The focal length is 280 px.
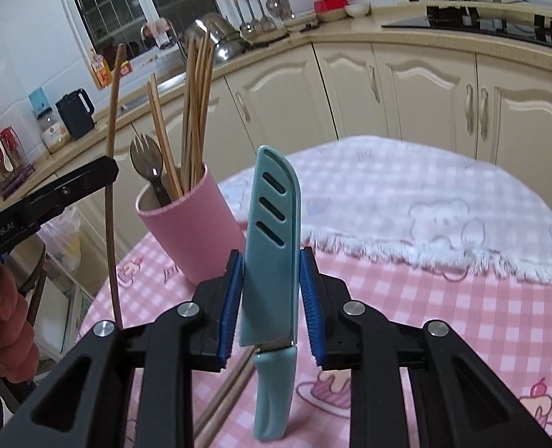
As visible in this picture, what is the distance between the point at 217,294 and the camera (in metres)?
0.094

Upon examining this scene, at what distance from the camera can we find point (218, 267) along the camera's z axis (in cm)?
27.2

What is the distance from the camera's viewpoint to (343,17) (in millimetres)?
1295

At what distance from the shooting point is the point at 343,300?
9.2 cm

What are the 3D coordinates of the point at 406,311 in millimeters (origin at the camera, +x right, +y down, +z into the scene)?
(103, 73, 200)

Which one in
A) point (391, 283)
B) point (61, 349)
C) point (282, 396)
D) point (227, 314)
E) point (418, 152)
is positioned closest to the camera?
point (227, 314)

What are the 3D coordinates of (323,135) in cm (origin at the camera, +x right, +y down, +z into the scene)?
(24.1, -44.5, 135.7)

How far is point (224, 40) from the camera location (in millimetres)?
1106

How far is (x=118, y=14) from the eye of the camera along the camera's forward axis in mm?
1112

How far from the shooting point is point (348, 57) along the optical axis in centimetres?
91.2

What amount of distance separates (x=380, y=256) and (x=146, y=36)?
1463 millimetres

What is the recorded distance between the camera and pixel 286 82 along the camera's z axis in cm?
112.8

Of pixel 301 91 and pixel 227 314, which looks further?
pixel 301 91

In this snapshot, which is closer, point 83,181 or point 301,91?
point 83,181

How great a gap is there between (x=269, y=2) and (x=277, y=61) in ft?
2.317

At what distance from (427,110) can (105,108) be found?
5.369 feet

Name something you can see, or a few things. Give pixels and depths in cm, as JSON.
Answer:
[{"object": "cup", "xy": [189, 224], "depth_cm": 23.4}, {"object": "desk", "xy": [450, 315], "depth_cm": 18.1}, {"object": "sheathed blue knife", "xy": [272, 251], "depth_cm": 12.0}, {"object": "fork", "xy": [148, 170], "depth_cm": 26.7}]

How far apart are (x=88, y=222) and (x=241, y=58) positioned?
1.010 meters
